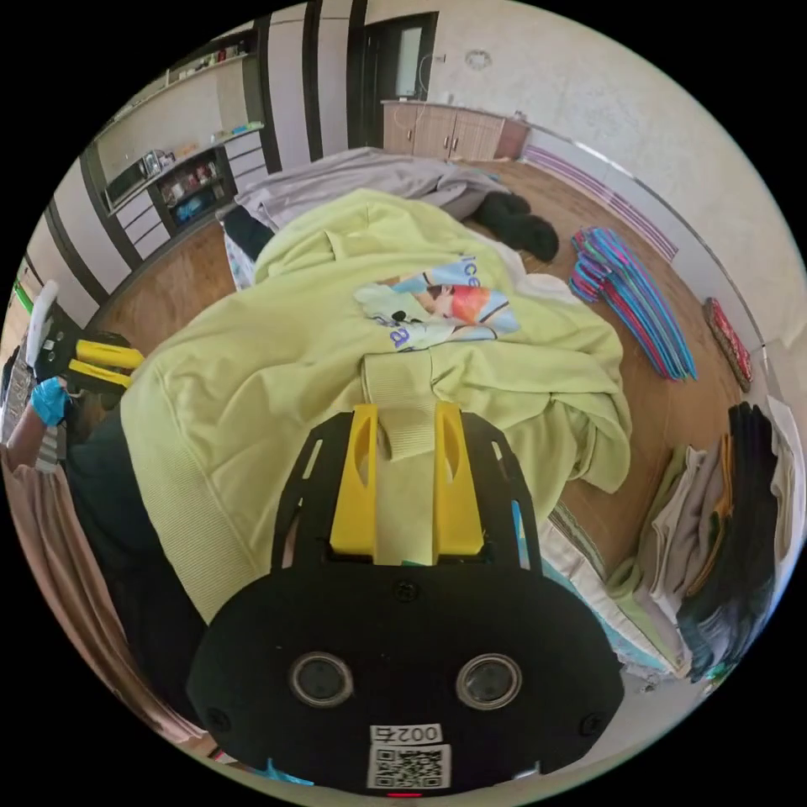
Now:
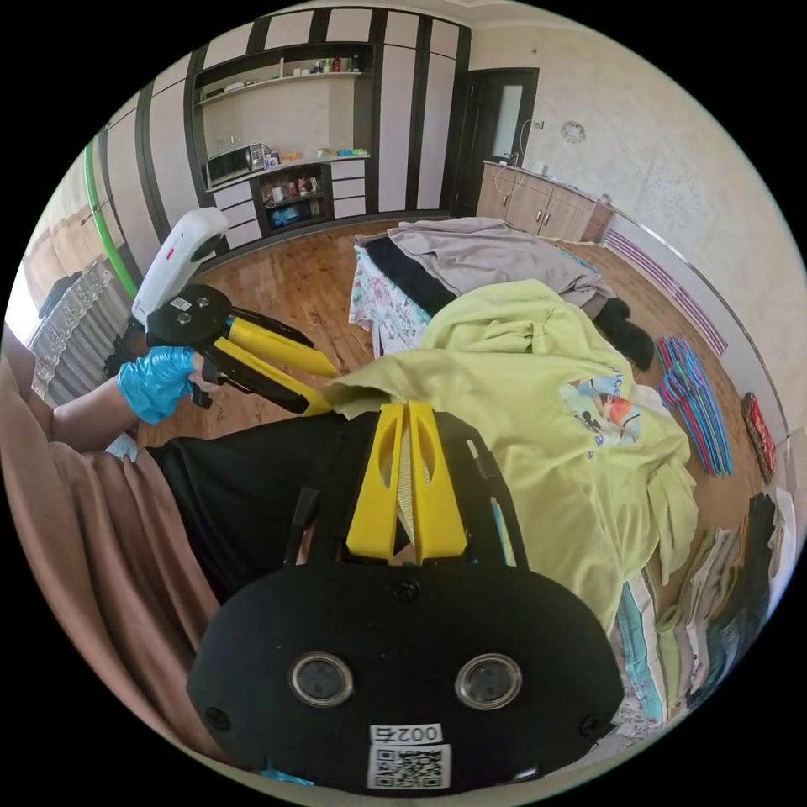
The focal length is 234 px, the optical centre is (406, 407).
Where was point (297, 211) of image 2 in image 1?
[200, 200]
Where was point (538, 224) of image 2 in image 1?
[447, 151]
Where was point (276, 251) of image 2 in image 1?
[186, 246]
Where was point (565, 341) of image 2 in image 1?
[390, 240]
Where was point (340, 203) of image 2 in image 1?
[241, 179]
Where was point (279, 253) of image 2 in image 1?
[189, 247]
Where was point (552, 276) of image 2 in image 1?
[416, 184]
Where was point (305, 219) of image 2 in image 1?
[210, 205]
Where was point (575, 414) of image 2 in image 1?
[376, 316]
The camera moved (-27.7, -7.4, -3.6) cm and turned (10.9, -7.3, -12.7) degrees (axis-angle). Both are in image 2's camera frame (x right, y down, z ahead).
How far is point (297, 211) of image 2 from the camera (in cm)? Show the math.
In image 1: (200, 200)
Lens distortion: too large to triangulate
Depth by eye ≈ 241.6 cm
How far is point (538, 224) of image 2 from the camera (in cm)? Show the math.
In image 1: (447, 151)
Lens distortion: too large to triangulate
Depth by eye ≈ 173.7 cm
